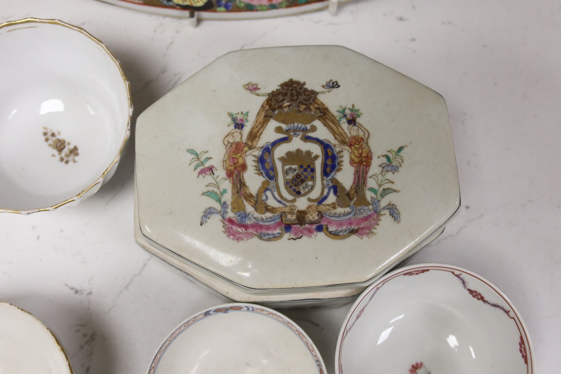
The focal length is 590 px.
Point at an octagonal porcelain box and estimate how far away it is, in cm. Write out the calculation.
Pixel: (294, 174)
Opposite edges: (137, 189), (454, 156)
Apparent size = sqrt((454 - 137)**2 + (189 - 156)**2) = 319 px
Physical size ~ 14.1 cm
Depth = focal length * physical size / apparent size = 590 * 14.1 / 319 = 26.1 cm
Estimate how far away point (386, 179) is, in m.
0.260
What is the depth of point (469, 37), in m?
0.331
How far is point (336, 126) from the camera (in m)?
0.268
